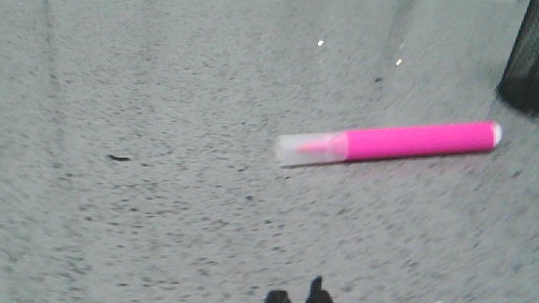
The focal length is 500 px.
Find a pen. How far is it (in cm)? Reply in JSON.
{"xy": [357, 144], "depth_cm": 25.8}
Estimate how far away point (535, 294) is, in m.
0.200
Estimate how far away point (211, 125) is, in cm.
27.9
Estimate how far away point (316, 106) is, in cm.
31.5
